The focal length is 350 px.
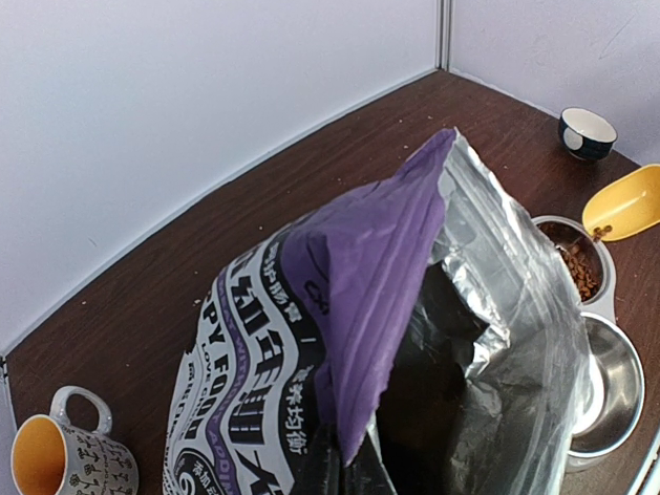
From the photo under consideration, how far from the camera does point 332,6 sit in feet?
1.765

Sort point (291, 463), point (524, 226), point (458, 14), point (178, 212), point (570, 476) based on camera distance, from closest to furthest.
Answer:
point (291, 463), point (524, 226), point (570, 476), point (178, 212), point (458, 14)

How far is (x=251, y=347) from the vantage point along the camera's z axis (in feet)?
0.436

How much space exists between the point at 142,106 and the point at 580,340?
0.551 meters

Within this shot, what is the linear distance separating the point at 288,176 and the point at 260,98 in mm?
149

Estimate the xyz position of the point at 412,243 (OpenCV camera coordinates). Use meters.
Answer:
(0.024, -0.001, 0.099)

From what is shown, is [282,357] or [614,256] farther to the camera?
[614,256]

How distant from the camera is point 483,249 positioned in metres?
0.151

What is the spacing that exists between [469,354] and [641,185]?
31.4 cm

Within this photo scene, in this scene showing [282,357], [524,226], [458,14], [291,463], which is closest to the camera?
[291,463]

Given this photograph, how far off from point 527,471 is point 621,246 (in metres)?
0.465

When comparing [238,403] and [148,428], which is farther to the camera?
[148,428]

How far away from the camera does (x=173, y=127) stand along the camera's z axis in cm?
48.8

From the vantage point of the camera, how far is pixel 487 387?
138mm

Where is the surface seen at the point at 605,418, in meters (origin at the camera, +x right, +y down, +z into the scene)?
(0.272, 0.167, 0.244)

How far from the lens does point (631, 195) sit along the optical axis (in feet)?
0.911

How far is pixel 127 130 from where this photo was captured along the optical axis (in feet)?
1.445

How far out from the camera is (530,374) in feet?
0.421

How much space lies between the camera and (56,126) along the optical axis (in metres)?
0.362

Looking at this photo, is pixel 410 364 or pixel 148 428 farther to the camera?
pixel 148 428

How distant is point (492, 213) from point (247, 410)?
0.133 m

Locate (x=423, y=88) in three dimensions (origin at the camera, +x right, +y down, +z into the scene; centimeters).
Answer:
(20.7, -35.6, 71.5)

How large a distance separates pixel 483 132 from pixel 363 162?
0.785 feet
